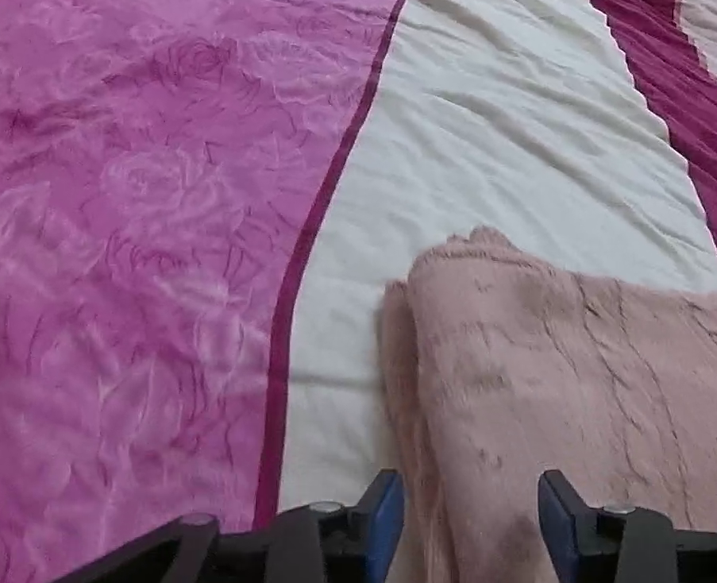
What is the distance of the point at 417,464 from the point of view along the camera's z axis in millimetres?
213

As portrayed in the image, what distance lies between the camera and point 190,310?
26.7 cm

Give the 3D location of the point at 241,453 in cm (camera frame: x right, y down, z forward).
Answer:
(-4.7, 6.2, 22.4)

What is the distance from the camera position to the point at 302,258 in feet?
1.00

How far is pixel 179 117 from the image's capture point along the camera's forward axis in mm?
374

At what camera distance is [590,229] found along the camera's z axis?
379mm

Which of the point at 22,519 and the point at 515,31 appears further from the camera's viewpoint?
the point at 515,31

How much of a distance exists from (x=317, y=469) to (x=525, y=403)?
86 mm

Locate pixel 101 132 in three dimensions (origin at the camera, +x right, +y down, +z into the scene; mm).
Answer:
(-165, -101, 340)

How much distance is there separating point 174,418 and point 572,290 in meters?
0.19

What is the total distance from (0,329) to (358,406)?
0.543ft

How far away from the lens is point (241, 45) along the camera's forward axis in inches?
17.62

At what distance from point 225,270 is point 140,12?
32.8 cm

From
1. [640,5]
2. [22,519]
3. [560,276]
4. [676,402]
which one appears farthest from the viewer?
[640,5]

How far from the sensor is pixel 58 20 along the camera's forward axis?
1.461 feet

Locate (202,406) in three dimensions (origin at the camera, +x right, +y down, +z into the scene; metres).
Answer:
(-0.065, 0.045, 0.235)

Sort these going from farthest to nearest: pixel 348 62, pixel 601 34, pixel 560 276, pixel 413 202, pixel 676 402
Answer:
1. pixel 601 34
2. pixel 348 62
3. pixel 413 202
4. pixel 560 276
5. pixel 676 402

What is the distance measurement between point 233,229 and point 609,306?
196mm

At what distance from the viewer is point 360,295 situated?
0.29 m

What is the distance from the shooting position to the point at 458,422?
186mm

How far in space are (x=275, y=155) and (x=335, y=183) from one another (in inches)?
1.80

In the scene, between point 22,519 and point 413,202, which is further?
point 413,202

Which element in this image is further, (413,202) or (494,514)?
(413,202)
